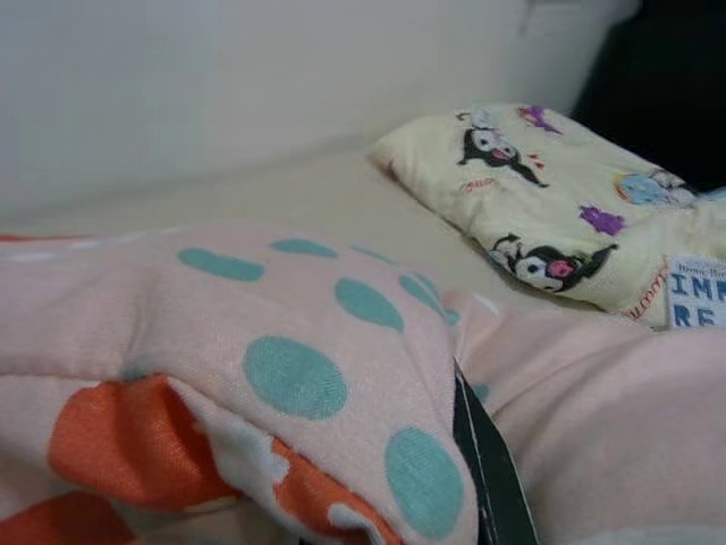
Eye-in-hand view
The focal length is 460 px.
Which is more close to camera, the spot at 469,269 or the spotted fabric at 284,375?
Going with the spotted fabric at 284,375.
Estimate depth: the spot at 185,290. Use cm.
I'd estimate 7.2 centimetres.
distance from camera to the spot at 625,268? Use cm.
About 77.3 centimetres from the camera.
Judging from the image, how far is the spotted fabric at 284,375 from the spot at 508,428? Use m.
I get 0.055 metres.
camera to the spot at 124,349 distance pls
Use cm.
6.5 centimetres or so.
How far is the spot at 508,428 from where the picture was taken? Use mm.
96 millimetres.
